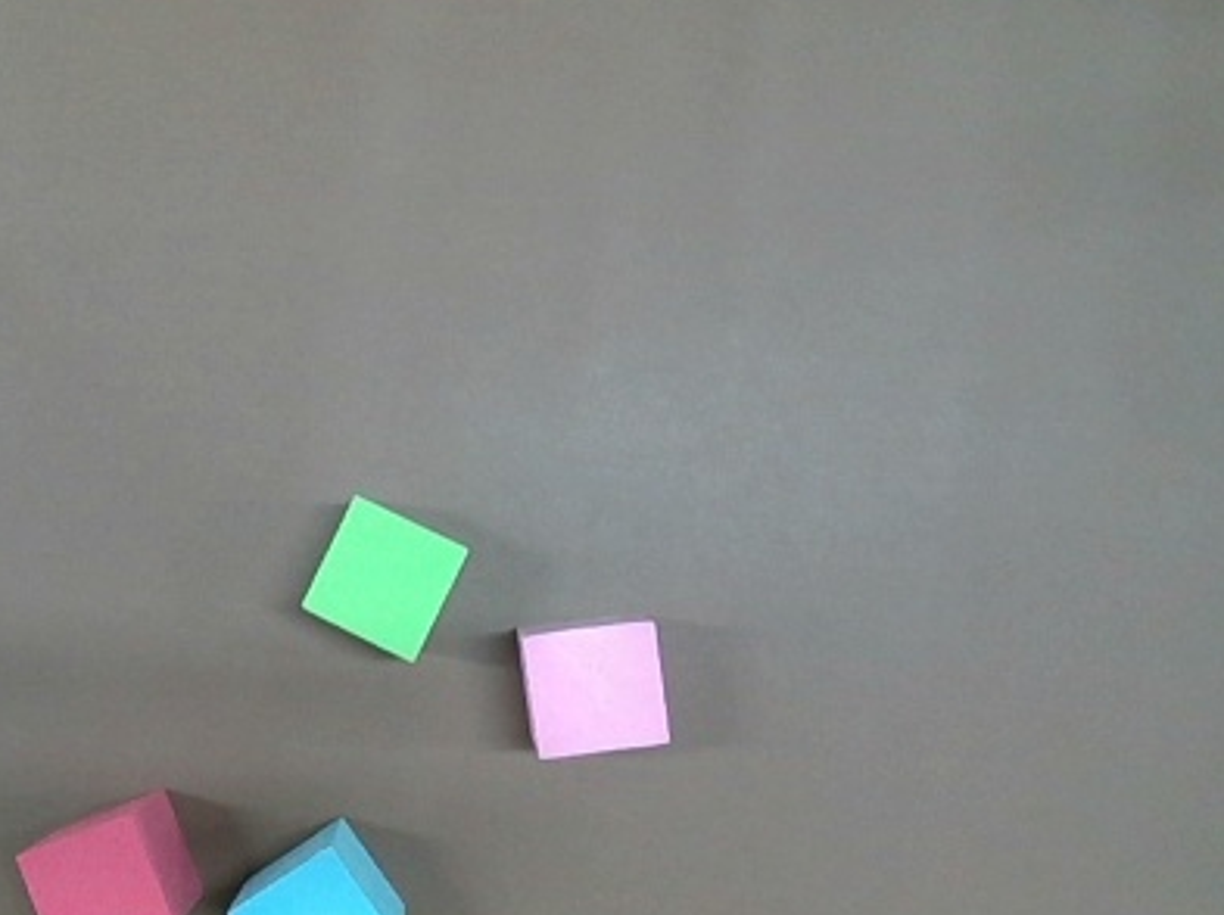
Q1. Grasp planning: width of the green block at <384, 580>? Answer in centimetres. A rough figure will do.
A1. Looks like 6 centimetres.

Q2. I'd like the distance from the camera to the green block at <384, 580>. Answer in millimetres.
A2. Its depth is about 566 millimetres.

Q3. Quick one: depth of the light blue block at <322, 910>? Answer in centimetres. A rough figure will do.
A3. Around 57 centimetres.

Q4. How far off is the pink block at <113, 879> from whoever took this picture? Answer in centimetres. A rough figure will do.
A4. That's 57 centimetres.

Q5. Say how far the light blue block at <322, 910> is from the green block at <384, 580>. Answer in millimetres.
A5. They're about 158 millimetres apart.

